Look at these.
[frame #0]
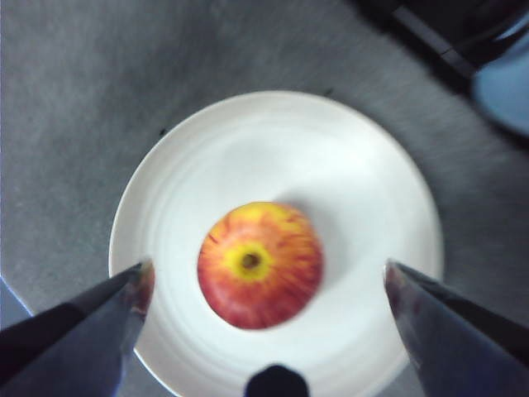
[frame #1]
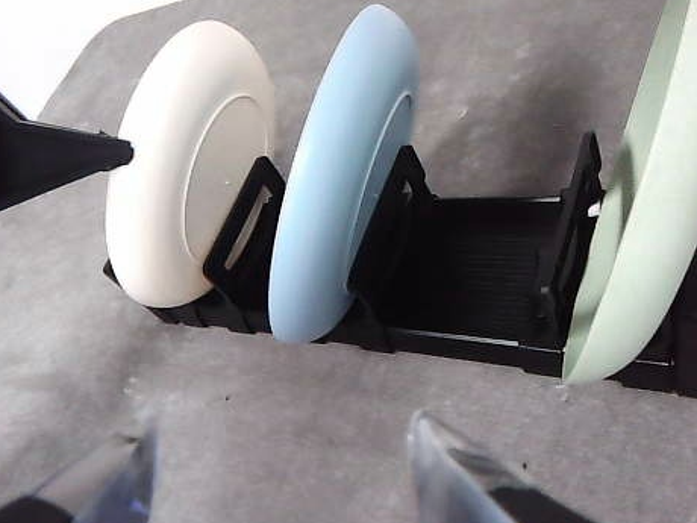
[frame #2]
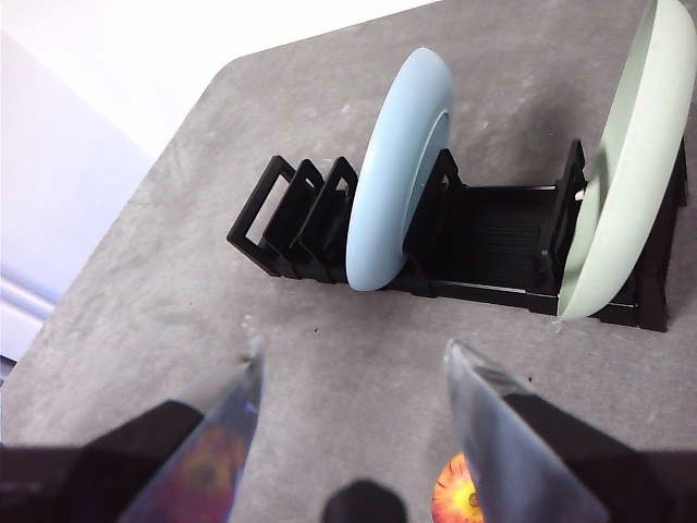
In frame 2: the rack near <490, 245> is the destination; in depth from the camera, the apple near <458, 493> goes farther
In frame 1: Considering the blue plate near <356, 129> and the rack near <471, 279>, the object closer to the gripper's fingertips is the blue plate.
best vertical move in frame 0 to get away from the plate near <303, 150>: down
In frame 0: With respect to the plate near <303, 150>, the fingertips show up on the left side of the frame.
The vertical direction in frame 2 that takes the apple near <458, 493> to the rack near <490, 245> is up.
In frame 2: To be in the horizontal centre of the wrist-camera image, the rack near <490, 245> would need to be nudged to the left.
